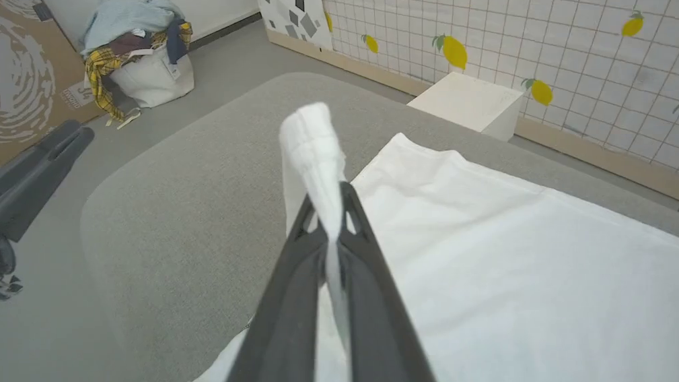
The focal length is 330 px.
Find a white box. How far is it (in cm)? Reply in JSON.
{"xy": [473, 102], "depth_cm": 88.9}
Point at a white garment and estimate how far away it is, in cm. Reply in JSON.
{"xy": [569, 304], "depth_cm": 27.7}
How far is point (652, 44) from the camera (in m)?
0.62
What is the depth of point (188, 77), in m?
1.65
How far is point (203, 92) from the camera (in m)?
1.60
